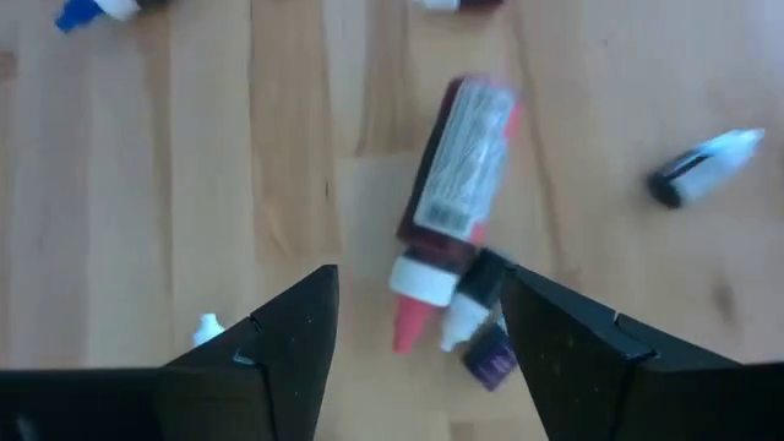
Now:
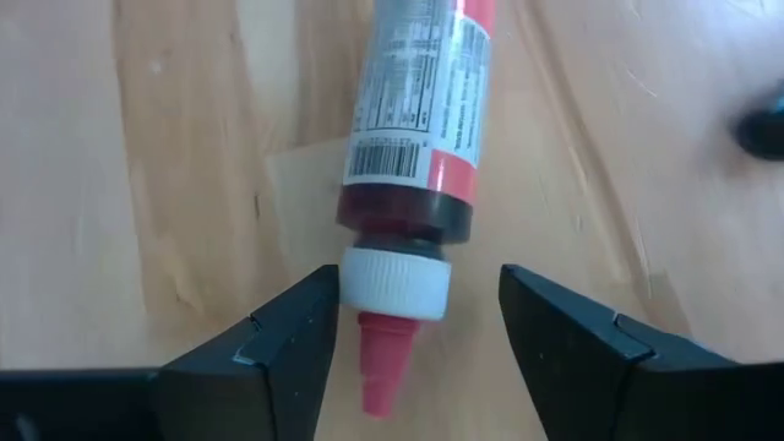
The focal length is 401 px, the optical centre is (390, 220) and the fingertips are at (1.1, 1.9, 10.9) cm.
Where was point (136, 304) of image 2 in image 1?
[249, 241]
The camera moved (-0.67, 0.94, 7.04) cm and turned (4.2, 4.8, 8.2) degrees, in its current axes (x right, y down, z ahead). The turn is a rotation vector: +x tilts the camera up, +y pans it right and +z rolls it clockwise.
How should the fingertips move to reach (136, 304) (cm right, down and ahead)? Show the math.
Match in image 1: (249, 241)
Lens distortion: small
With the camera's turn undone = (249, 241) rotated by (-4.2, -4.8, -8.2) degrees = (216, 295)
Parallax in x = 216 - 136 = 80 px
Pixels from centre = 216 - 390 = -174 px
Depth = (focal length × move right - pixels from centre × move ahead) / parallax = (401 × (-0.67) - (-174) × 7.04) / 80 = (-268.67 - (-1224.96)) / 80 = 956.29 / 80 = 12.0 cm
Right of the camera = (x - centre x) × depth / focal length = (136 - 390) × 12.0 / 401 = -7.6 cm
Down from the camera = (y - centre y) × depth / focal length = (304 - 220) × 12.0 / 401 = 2.5 cm
From the fingertips = (right, down, depth) - fingertips = (-7.6, 2.5, 12.0) - (1.1, 1.9, 10.9) = (-8.7, 0.6, 1.1) cm
Would closing now pinch that exact spot? no
